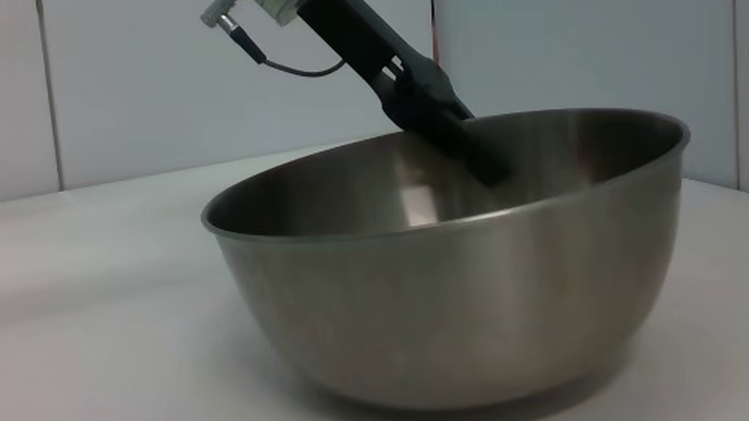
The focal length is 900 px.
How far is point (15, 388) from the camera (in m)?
0.429
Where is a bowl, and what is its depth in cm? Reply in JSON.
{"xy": [417, 288], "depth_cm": 31.8}
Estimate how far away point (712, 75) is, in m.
0.683
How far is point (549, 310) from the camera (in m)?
0.327
